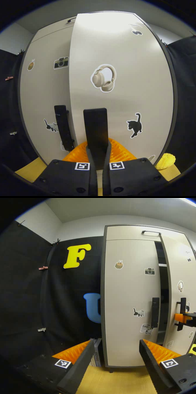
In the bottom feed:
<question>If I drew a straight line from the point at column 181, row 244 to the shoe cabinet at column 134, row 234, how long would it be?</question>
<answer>298 millimeters.</answer>
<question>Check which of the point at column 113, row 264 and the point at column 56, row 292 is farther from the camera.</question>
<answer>The point at column 56, row 292.</answer>
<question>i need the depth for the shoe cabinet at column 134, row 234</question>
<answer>380 millimeters.</answer>
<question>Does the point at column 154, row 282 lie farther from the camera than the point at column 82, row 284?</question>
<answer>No.</answer>
